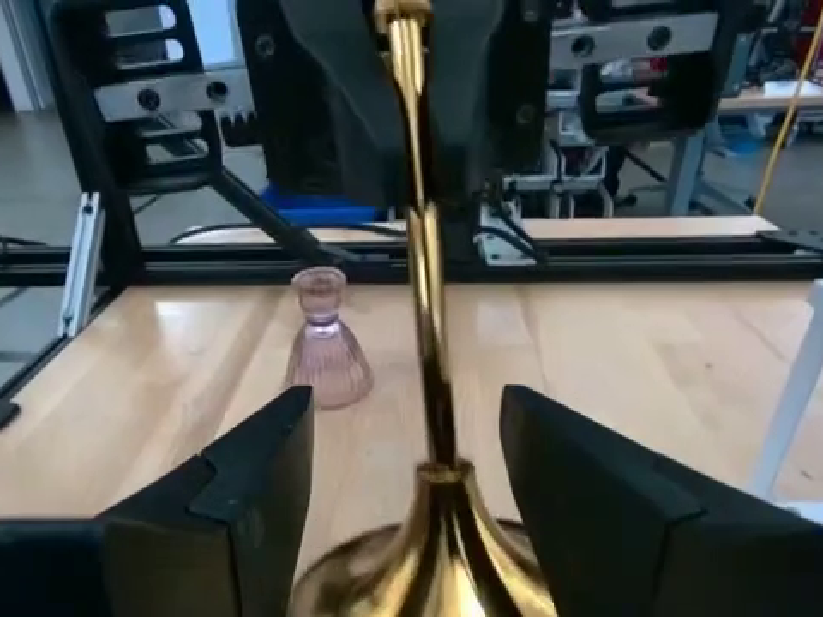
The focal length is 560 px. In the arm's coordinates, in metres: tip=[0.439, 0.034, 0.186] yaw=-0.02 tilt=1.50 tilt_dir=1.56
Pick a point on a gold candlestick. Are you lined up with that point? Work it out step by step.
Gold candlestick: at (444, 564)
Spot straight below the gripper: (404, 406)
Error right in the image ~ 0.004 m
Error up in the image ~ -0.019 m
Image right, in the arm's axes = (cos(yaw), sin(yaw)) = (cos(-0.02), sin(-0.02)) = (1.000, -0.020)
Image up, in the arm's axes = (-sin(yaw), cos(yaw)) = (0.020, 1.000)
Move = error right * image right + error up * image up = 0.004 * (1.000, -0.020) + (-0.019) * (0.020, 1.000) = (0.004, -0.019) m
New position = tip + move = (0.439, 0.034) + (0.004, -0.019) = (0.443, 0.015) m
Length of the move = sqrt(0.004**2 + (-0.019)**2) = 0.019 m
Lined up (within 0.02 m)? 0.019 < 0.02, so yes
